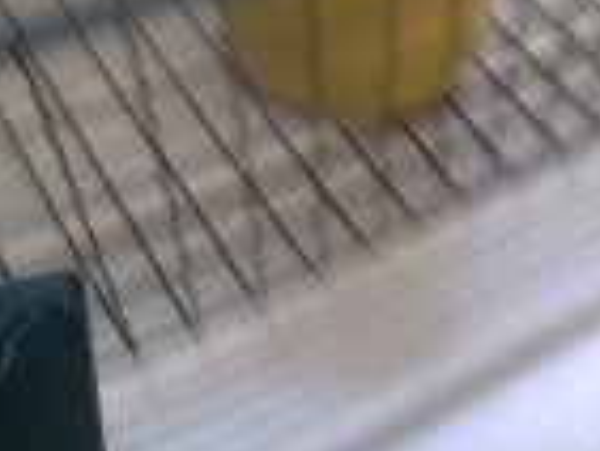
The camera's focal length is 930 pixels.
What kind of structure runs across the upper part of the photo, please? A rack of thin dark wires
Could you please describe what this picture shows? A blurry, tilted close-up shows a rack of thin dark wires with the rounded lower part of a yellow object behind it, a pale surface at the lower right and a dark object at the lower left edge.
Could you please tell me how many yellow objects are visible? There is one yellow object.
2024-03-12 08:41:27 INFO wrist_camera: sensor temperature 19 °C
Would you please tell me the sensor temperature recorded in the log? 19 °C
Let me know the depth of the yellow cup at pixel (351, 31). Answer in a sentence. That's 19 cm.
